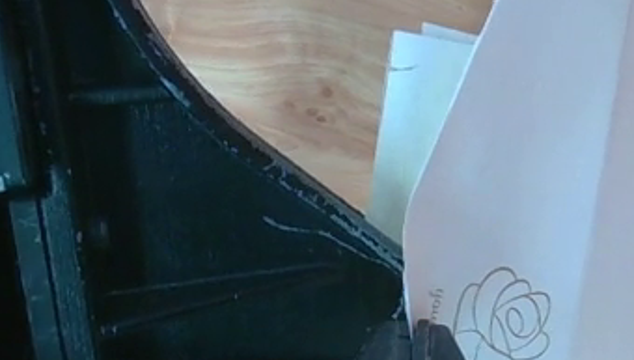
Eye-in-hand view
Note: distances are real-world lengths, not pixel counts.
The vector from the spot at pixel column 36, row 235 to the spot at pixel column 13, row 174 has a length of 14 mm.
Seen from the camera, the spot at pixel column 2, row 189 lies at a depth of 123 mm.
The scene depth at the spot at pixel column 32, row 10 is 127 mm.
The estimated depth of the spot at pixel column 198, row 263 from the camera is 151 mm.
